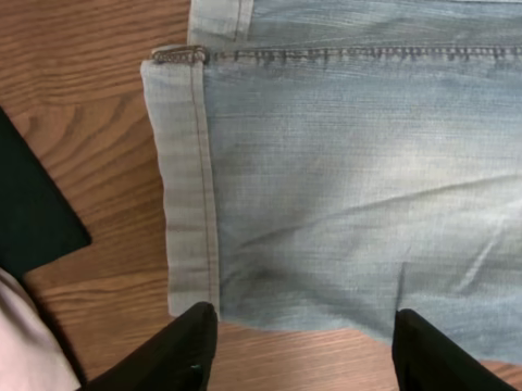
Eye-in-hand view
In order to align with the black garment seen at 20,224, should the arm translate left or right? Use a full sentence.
With the gripper as reference, the black garment seen at 20,224 sits to the left.
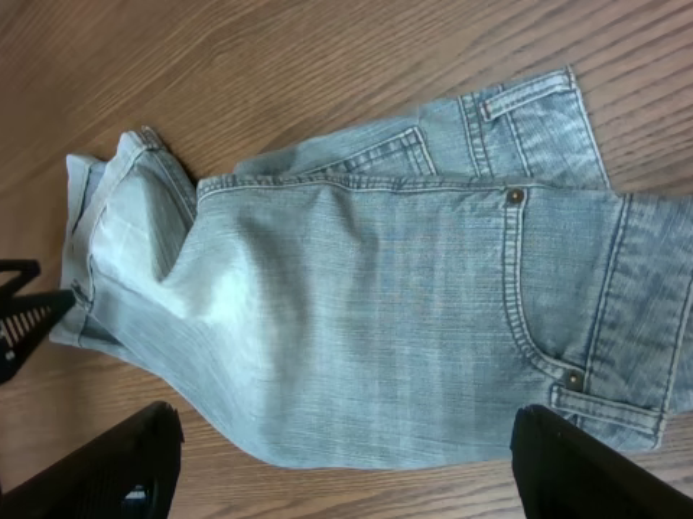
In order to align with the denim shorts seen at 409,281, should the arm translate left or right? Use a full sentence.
With the gripper as reference, the denim shorts seen at 409,281 sits to the right.
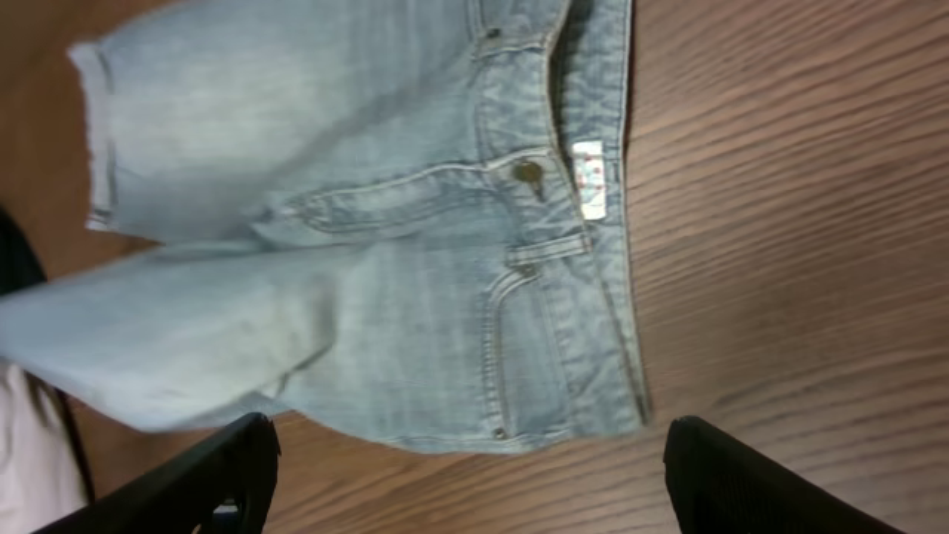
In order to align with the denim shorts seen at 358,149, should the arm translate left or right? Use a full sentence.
With the gripper as reference, the denim shorts seen at 358,149 sits to the left.
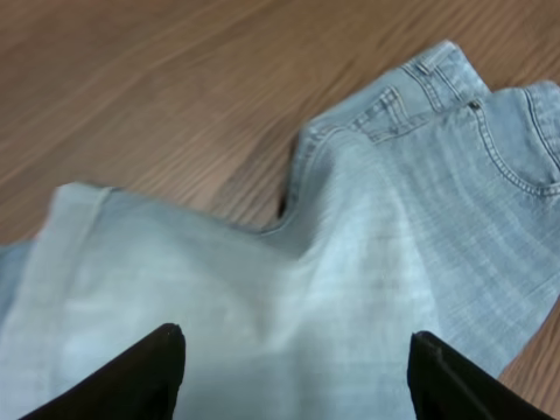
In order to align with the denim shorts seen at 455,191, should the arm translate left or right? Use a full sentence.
With the gripper as reference, the denim shorts seen at 455,191 sits to the right.
